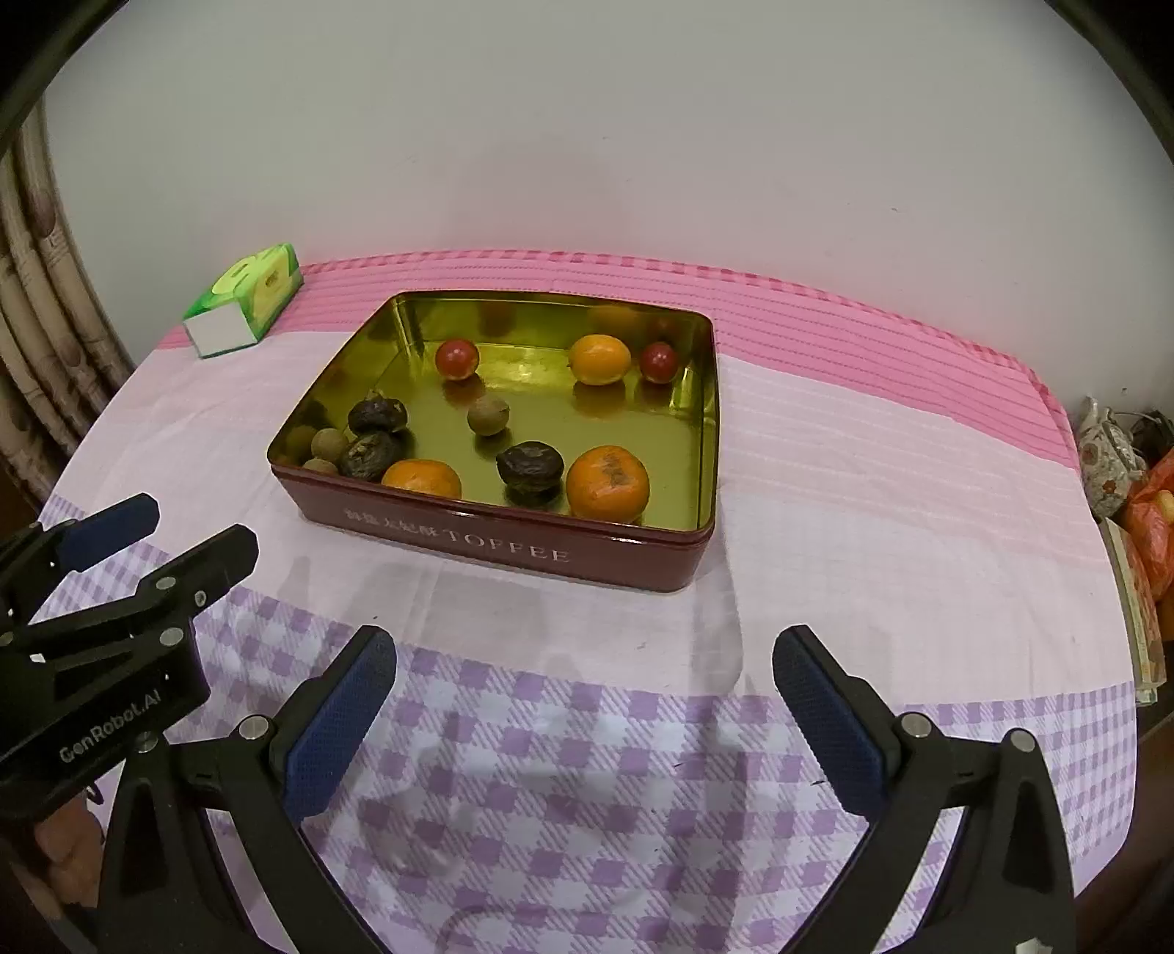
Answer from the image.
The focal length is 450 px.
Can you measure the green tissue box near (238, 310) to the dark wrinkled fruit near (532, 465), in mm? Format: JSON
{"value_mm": 372}
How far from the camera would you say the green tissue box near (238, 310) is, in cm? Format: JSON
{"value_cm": 32.2}
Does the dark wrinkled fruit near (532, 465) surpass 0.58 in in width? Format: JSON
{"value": true}
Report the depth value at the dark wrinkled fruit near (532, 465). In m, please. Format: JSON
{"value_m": 0.230}
